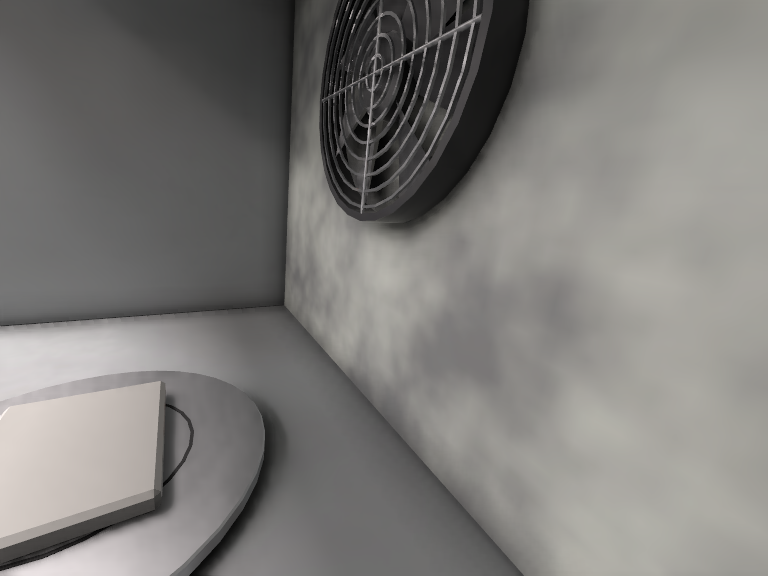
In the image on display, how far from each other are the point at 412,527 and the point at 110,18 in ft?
1.870

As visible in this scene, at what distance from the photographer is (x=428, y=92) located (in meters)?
0.181

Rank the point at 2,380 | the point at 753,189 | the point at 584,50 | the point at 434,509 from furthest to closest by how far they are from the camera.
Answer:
the point at 2,380 → the point at 434,509 → the point at 584,50 → the point at 753,189

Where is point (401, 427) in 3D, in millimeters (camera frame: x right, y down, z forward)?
(15, 118, 264)

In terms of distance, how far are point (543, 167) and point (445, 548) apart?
21.7 cm

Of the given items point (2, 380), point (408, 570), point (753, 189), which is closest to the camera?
point (753, 189)

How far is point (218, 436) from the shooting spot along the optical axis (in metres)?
0.228

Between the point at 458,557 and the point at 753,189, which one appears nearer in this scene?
the point at 753,189

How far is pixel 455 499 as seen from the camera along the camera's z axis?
0.215 metres

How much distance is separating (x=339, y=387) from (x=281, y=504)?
13.5 cm

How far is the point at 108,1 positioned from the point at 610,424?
1.913 feet

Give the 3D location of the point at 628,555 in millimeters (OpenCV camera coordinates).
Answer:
(102, 112, 130)

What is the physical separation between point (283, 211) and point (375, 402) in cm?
34.4

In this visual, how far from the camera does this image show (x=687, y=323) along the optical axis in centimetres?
11.2

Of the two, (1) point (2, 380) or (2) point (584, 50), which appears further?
(1) point (2, 380)

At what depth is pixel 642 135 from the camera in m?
0.120

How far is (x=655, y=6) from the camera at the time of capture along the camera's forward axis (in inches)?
4.55

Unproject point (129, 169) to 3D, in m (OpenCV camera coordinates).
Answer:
(-0.316, -0.147, 0.389)

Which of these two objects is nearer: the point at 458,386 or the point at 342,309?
the point at 458,386

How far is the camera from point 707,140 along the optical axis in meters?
0.106

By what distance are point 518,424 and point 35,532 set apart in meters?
0.239

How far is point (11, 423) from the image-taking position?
0.200 m

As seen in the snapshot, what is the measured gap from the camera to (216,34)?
39.8 centimetres
